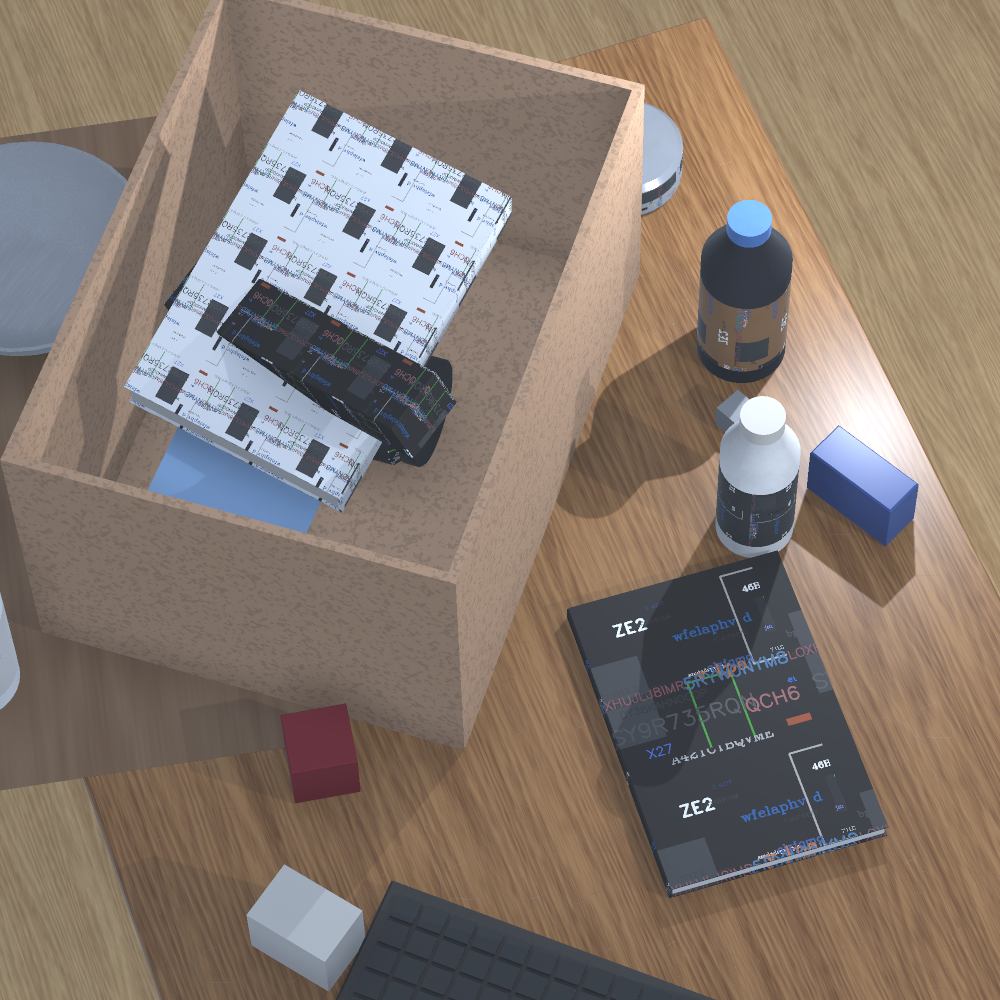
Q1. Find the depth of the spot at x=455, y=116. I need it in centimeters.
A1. 264 centimeters

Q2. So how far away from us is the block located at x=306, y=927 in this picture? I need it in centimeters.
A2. 243 centimeters

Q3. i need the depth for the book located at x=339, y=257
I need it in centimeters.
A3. 249 centimeters

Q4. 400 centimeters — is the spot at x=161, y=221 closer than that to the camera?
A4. Yes

